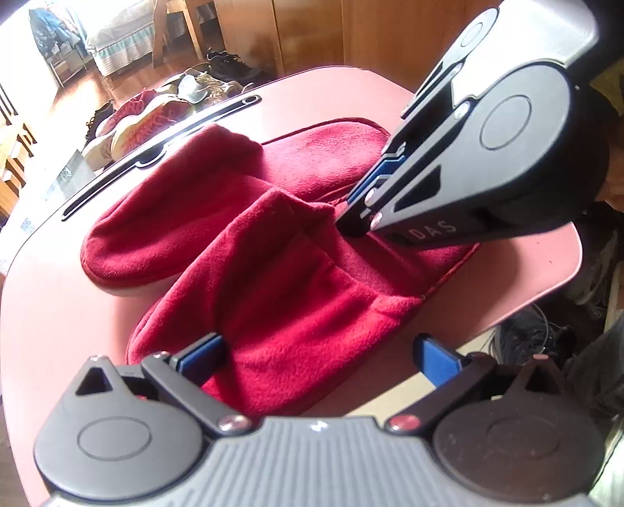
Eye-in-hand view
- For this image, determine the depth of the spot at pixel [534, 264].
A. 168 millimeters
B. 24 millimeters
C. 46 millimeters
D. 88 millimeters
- A.
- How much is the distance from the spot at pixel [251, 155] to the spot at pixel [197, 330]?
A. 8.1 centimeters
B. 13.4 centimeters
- B.
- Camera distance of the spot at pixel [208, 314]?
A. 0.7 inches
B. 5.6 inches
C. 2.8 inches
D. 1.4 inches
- B.
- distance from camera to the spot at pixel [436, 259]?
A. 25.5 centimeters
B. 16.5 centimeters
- B.
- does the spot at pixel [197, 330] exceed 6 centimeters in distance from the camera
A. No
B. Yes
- B.
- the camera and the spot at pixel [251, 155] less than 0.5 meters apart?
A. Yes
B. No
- A.
